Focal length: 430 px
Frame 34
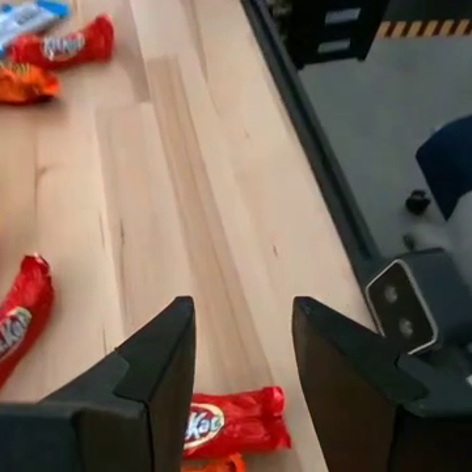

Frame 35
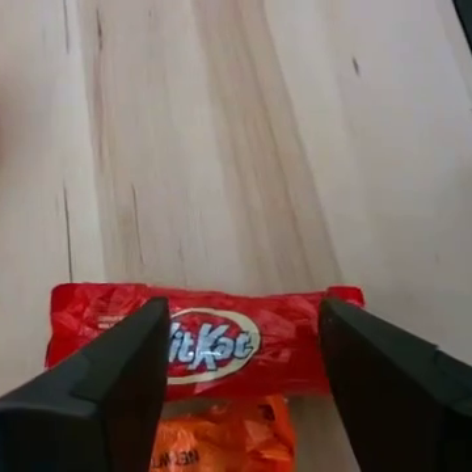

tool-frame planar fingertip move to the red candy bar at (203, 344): left 11 millimetres and down 9 millimetres
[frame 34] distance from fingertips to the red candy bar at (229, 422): 117 millimetres
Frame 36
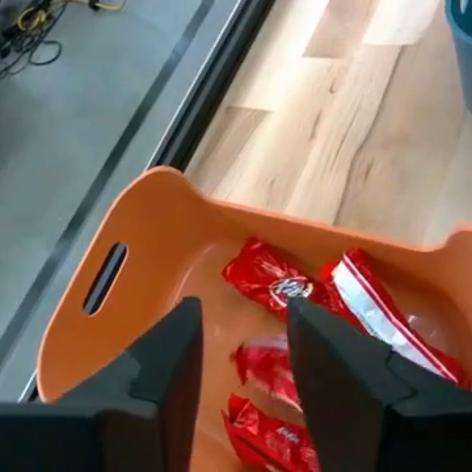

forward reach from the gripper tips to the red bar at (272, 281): 127 millimetres
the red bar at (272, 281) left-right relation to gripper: right
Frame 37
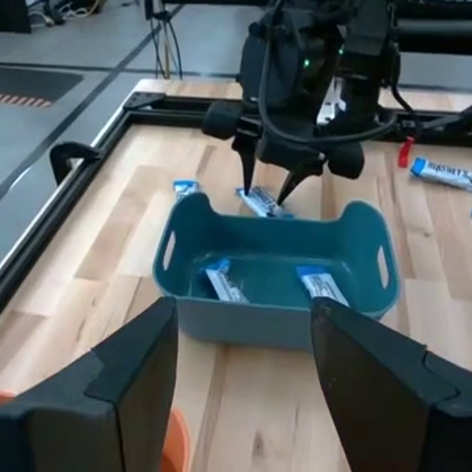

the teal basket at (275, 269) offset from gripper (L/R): right 62 millimetres
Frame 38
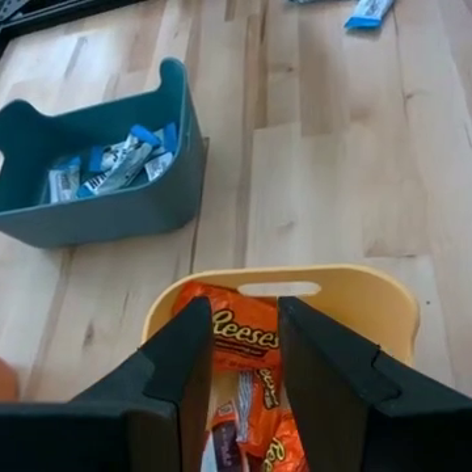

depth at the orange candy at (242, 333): 246 millimetres
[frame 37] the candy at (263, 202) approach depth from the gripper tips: 427 millimetres
